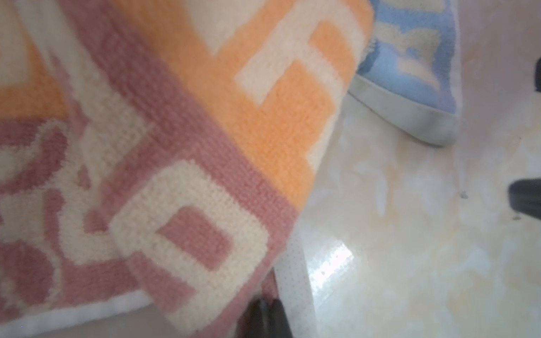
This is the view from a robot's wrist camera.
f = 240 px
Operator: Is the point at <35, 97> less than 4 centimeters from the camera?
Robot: nope
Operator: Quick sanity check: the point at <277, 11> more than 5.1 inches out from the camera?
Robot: nope
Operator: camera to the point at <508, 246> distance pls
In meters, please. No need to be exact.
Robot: 0.12 meters
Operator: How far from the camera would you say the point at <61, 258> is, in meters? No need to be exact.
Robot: 0.07 meters
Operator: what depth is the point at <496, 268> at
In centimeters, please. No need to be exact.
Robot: 12 centimeters
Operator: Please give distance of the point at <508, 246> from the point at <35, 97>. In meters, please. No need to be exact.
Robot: 0.21 meters
